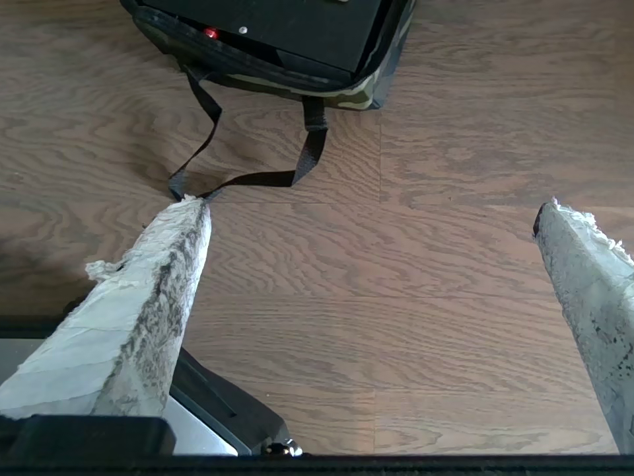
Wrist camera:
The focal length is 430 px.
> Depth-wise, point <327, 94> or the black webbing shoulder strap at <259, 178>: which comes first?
point <327, 94>
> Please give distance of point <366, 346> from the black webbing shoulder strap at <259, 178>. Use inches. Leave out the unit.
10.8
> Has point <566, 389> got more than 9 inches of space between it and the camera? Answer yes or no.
Yes
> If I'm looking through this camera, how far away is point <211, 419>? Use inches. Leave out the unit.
15.3
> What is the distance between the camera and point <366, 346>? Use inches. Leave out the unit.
23.1
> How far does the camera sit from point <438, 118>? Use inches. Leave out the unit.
22.9
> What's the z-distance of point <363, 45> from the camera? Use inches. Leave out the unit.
17.9
